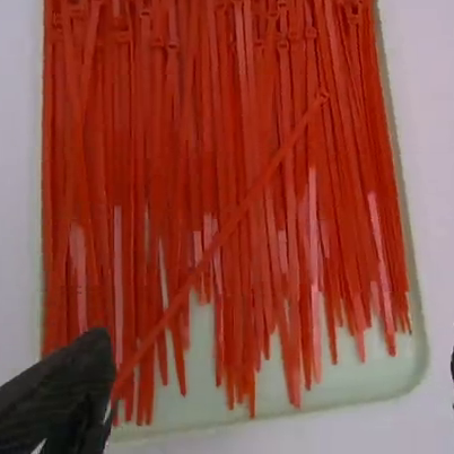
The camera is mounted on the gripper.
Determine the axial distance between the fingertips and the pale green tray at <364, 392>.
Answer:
5.8 inches
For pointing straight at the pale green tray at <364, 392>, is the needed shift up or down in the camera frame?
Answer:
down
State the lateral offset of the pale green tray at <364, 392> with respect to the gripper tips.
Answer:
2.3 inches right
